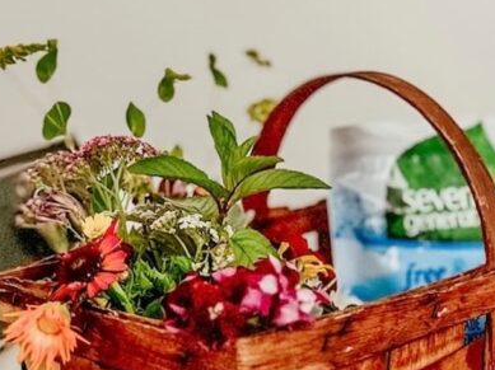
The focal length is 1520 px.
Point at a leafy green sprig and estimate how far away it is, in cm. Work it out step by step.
Position in the image: (232, 183)
Edges: (148, 155), (322, 190)
Size in the image = √((322 − 148)² + (190 − 155)²) = 177 px
Actual size ≈ 9.5 cm
Distance from the camera = focal length × actual size / size in the image = 1520 × 9.5 / 177 = 81.6 cm
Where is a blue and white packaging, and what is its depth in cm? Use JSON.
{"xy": [430, 202], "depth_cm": 100.7}
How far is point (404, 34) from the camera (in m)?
1.381
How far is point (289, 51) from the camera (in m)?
1.391
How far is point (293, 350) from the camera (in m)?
0.738
